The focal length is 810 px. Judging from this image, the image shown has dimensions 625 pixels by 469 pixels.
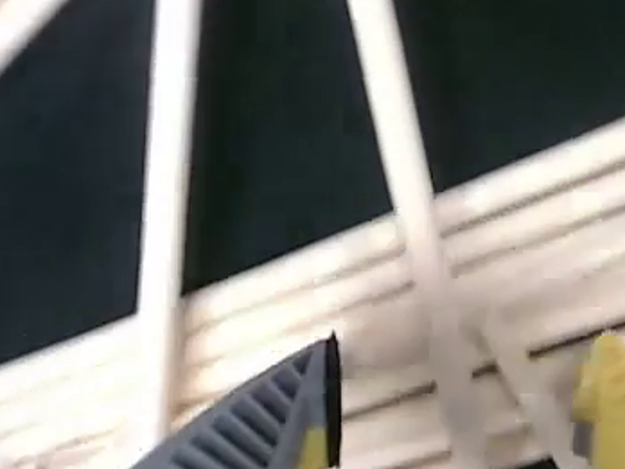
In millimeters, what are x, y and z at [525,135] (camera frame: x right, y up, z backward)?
(32, 15, -123)

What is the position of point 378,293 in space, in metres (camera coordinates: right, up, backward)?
(0.010, -0.009, -0.129)

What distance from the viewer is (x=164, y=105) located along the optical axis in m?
0.121

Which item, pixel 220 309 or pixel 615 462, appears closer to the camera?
pixel 615 462

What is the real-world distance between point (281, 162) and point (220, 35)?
0.021 metres

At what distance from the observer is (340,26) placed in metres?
0.120

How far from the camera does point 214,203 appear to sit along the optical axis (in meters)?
0.131

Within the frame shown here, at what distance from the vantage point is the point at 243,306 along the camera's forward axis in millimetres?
131

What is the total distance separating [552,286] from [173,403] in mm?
65

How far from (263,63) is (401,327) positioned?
0.047 m

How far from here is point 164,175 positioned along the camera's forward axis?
123 millimetres

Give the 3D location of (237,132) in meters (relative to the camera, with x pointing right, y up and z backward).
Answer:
(-0.011, 0.016, -0.126)

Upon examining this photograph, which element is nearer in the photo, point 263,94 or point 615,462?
point 615,462

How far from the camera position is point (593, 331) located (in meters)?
0.133

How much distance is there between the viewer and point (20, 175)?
130mm

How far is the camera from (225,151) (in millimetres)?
128

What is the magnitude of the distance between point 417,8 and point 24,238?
7.1cm

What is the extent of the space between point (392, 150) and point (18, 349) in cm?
7.0

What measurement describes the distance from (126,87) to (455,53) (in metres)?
0.049

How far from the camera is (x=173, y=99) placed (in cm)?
12.1
